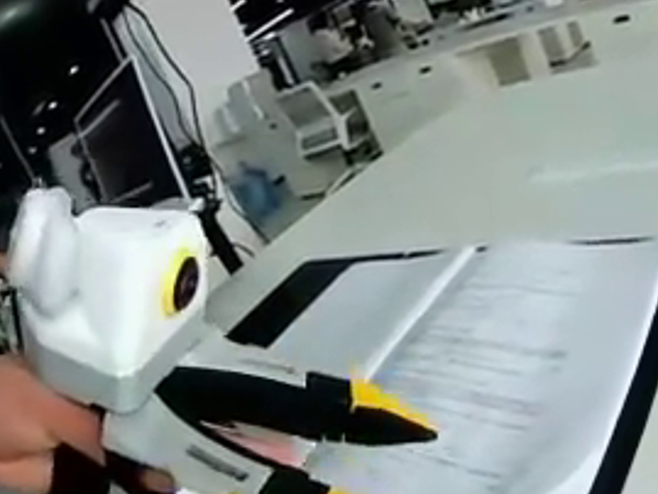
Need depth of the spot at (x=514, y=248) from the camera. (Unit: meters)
0.426 m.
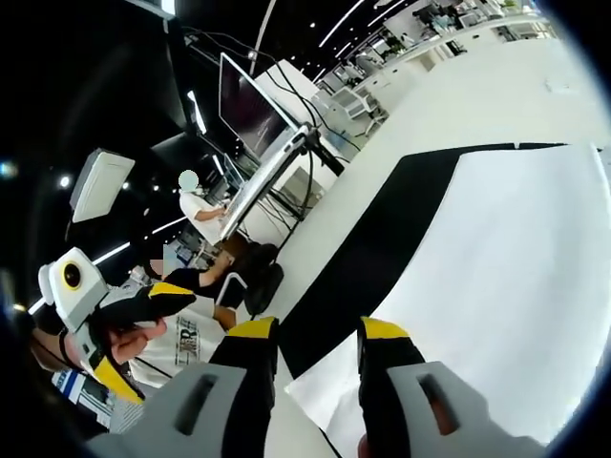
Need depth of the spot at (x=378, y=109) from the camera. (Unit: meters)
2.547 m.
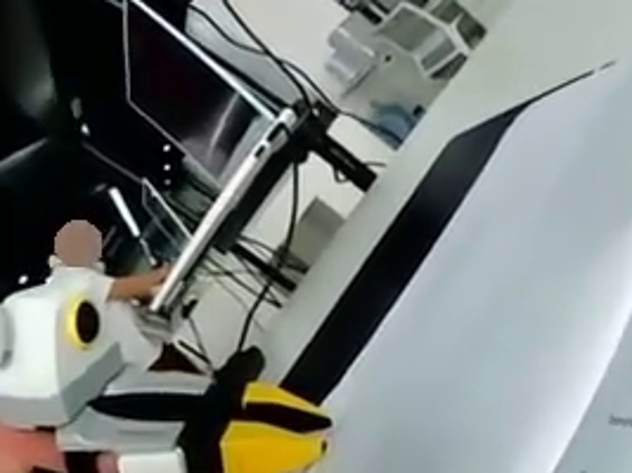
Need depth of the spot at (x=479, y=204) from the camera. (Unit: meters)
0.287 m.
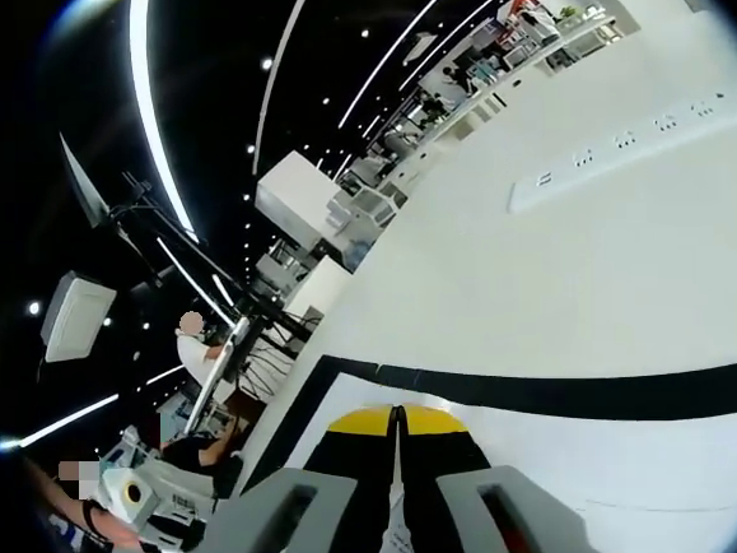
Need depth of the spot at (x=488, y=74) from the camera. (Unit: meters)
3.428 m.
